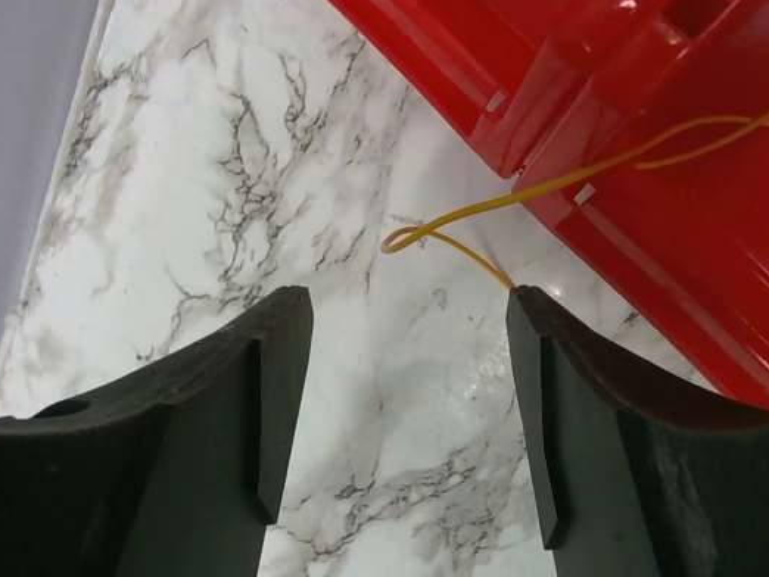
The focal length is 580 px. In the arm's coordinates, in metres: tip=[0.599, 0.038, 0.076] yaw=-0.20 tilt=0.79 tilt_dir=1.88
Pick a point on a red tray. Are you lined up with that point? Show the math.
Red tray: at (584, 11)
Spot straight below the gripper: (483, 255)
Error right in the picture ≈ 0.047 m
Error up in the picture ≈ 0.065 m
Picture right, in the arm's axes = (cos(yaw), sin(yaw)) = (cos(-0.20), sin(-0.20)) = (0.980, -0.199)
Picture up, in the arm's axes = (-sin(yaw), cos(yaw)) = (0.199, 0.980)
Move = error right * picture right + error up * picture up = 0.047 * (0.980, -0.199) + 0.065 * (0.199, 0.980) = (0.059, 0.054) m
Target = tip + move = (0.599, 0.038) + (0.059, 0.054) = (0.658, 0.092) m
Distance to move = sqrt(0.059^2 + 0.054^2) = 0.080 m
Lined up (within 0.02 m)? 0.080 >= 0.02, so no
